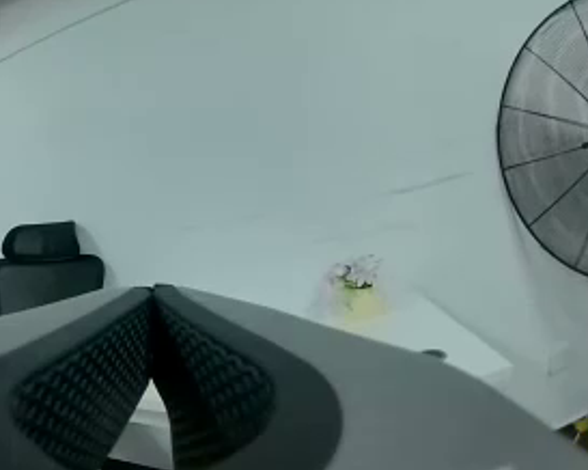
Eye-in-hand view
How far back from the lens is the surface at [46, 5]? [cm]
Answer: roughly 107.4 cm
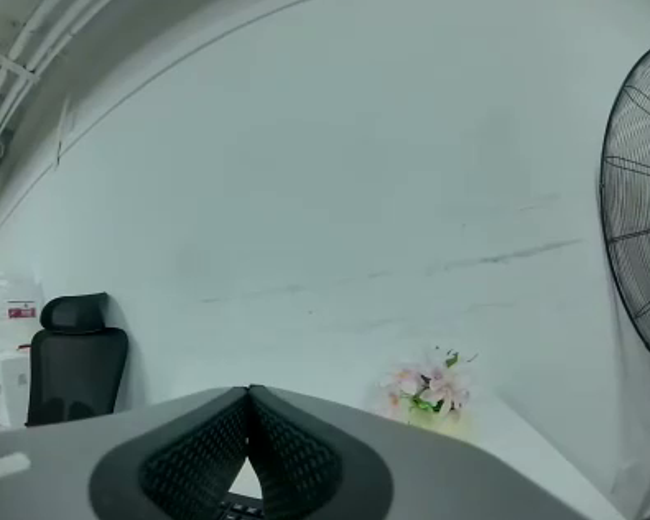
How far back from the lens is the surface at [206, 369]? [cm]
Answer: roughly 61.7 cm
